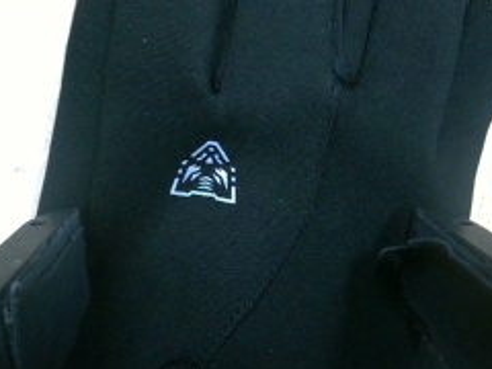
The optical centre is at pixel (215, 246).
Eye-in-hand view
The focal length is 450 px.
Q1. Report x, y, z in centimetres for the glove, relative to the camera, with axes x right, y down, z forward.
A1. [1.2, -2.6, 9.4]

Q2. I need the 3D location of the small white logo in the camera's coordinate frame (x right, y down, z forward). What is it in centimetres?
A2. [-0.2, -1.4, 9.4]

